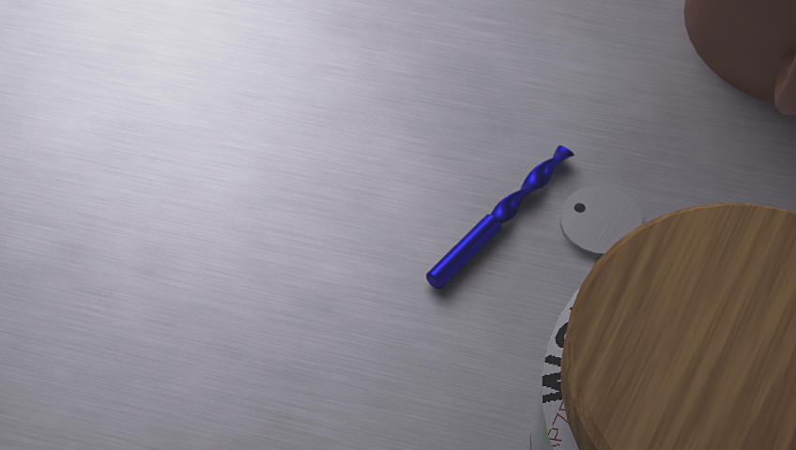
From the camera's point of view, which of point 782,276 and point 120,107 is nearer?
point 782,276

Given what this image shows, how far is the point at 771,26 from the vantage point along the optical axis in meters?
0.424

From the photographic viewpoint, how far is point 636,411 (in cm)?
25.3

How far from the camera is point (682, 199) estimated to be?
0.432 m

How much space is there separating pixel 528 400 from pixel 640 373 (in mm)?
137

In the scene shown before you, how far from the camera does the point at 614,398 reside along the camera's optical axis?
25.5 cm

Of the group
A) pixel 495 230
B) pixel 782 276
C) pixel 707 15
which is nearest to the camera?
pixel 782 276

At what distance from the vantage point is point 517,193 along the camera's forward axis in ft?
1.397

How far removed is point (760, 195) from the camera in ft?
1.418

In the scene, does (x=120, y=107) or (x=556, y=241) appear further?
(x=120, y=107)

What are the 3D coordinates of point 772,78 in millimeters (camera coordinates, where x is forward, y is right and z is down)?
(443, 134, -53)

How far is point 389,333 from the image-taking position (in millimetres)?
406

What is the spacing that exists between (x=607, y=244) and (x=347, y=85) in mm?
115

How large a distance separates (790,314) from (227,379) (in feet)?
0.640

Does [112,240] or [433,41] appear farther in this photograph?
[433,41]

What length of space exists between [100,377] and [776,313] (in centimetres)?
22.4

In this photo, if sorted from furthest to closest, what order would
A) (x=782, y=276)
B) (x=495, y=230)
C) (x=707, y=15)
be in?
(x=707, y=15), (x=495, y=230), (x=782, y=276)

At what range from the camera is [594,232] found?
16.61 inches

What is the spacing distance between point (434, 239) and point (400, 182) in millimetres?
27

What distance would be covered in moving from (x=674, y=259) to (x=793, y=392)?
38mm

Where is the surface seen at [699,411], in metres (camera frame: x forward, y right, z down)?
(0.253, 0.062, 0.038)

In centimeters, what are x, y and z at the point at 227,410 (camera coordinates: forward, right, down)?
(39.2, -5.4, 5.9)

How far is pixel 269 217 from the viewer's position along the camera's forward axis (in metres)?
0.431
